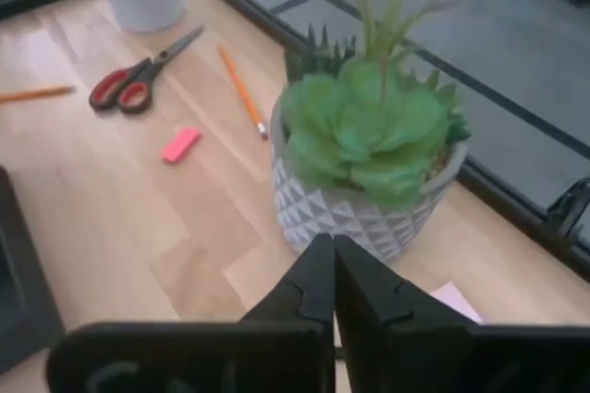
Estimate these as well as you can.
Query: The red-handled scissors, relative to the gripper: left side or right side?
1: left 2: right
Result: 1
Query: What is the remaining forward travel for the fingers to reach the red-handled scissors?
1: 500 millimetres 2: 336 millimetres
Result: 2
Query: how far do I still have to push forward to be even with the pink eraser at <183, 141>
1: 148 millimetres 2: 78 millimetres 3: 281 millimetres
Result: 3
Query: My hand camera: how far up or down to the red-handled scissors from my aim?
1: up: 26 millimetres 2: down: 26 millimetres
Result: 1
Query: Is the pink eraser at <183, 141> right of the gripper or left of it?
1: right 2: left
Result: 2
